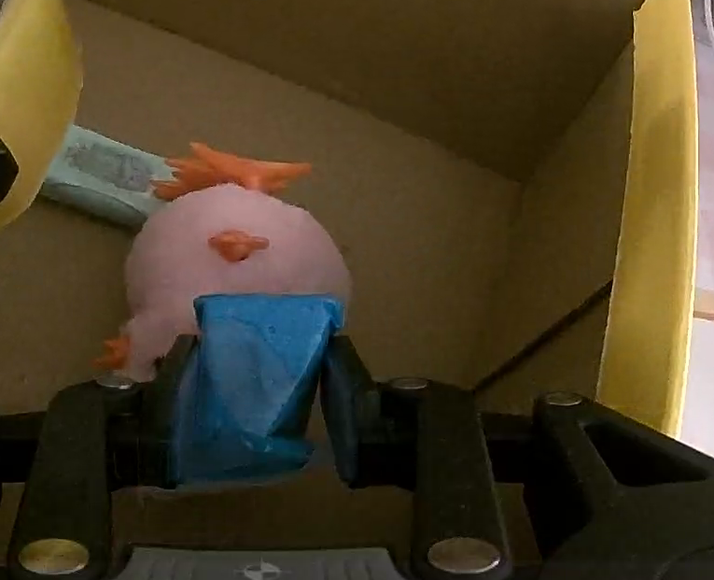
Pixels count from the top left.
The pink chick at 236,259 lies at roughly 176 millimeters from the camera.
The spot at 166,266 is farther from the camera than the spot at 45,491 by 114 millimeters.
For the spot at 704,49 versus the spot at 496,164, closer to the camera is the spot at 496,164.
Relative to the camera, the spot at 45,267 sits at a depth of 214 millimeters.
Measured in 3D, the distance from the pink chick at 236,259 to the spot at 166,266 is 20 millimeters.
